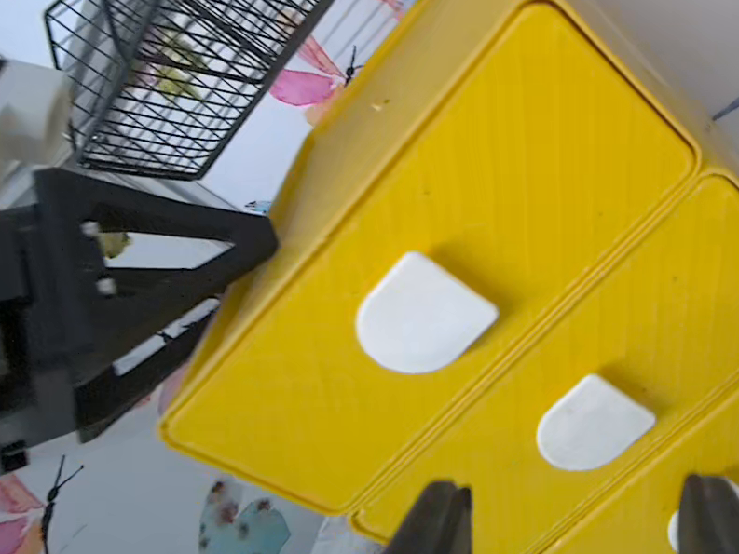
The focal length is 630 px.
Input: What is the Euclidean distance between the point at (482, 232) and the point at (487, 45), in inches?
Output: 2.1 inches
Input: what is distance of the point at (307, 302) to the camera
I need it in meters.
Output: 0.204 meters
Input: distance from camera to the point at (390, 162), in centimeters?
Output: 17.7 centimeters
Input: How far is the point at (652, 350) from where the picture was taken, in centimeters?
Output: 20.4 centimeters
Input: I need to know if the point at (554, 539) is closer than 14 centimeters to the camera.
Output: no
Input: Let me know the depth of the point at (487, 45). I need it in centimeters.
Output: 15.5 centimeters
